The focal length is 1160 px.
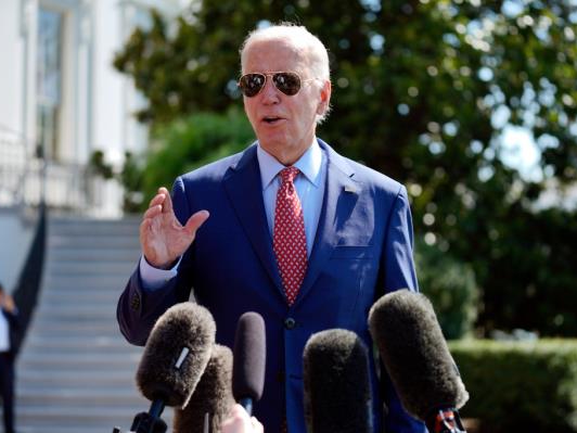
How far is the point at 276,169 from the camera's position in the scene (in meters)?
3.53

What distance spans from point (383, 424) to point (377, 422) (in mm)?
57

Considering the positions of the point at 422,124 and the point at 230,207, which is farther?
the point at 422,124

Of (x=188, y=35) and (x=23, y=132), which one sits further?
(x=23, y=132)

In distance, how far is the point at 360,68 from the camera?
52.2 ft

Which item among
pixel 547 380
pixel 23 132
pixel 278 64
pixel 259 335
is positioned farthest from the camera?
pixel 23 132

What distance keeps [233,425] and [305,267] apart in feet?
3.61

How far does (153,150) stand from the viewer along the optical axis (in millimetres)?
18660

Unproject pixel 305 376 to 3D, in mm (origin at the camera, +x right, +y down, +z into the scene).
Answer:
(39, 367, 2658)

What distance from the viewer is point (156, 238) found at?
3.07 metres

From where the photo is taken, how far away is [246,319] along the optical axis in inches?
97.6

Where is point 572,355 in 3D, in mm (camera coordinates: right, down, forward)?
(3798, 1859, 15498)

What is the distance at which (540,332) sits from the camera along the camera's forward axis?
19.6 m

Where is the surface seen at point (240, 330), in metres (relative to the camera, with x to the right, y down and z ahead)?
(-0.10, 0.24, 2.46)

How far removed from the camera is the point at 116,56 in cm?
2161

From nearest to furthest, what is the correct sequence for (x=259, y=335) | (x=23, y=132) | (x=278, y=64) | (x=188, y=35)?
1. (x=259, y=335)
2. (x=278, y=64)
3. (x=188, y=35)
4. (x=23, y=132)

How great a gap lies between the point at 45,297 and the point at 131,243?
1.93 metres

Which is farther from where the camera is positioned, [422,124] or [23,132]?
[23,132]

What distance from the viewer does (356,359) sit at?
2.62 meters

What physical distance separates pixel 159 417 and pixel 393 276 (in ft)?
3.63

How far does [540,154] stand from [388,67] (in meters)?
2.93

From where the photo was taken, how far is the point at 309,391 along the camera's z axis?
265 centimetres

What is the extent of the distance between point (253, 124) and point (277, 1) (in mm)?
13953
